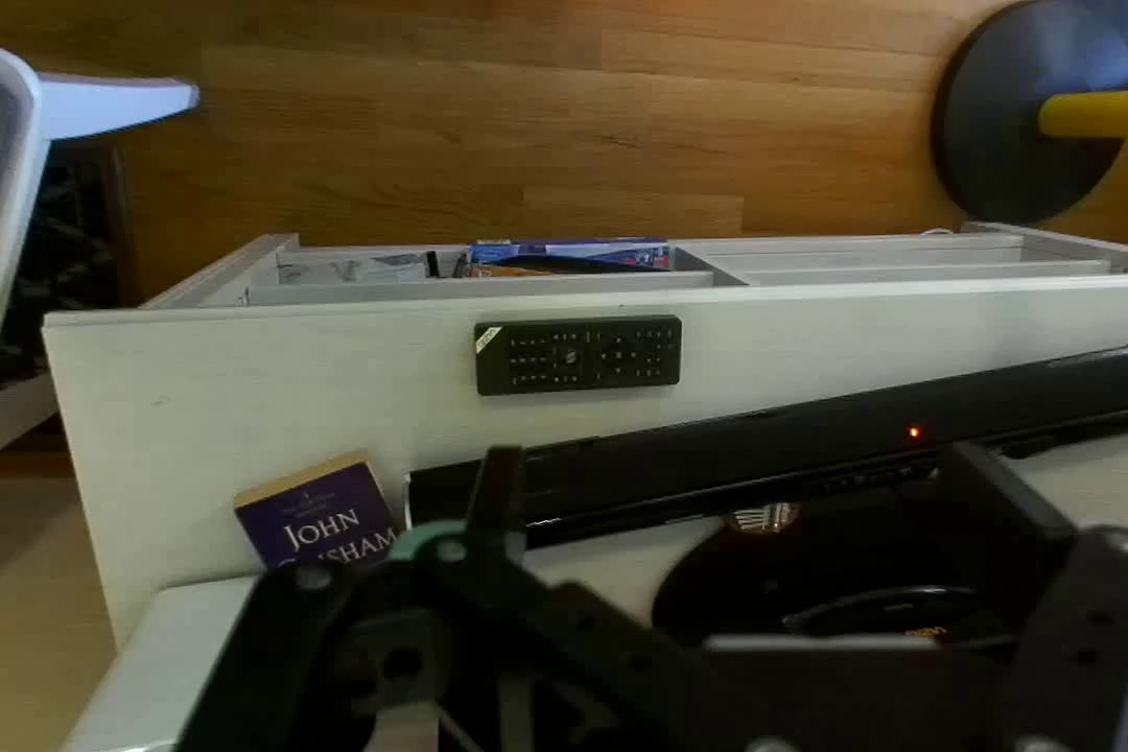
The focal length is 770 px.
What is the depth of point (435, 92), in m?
1.11
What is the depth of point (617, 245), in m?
1.01
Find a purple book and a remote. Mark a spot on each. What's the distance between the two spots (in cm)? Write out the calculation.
Purple book: pixel (319, 517), depth ≈ 58.5 cm
Remote: pixel (577, 356), depth ≈ 58.4 cm
Offset in the image plane ≈ 23.2 cm
Depth offset = 58.5 - 58.4 = 0.1 cm
Distance = √(offset in the image plane² + depth offset²) = √(23.2² + 0.1²) = 23.2 cm
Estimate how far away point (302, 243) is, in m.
1.14
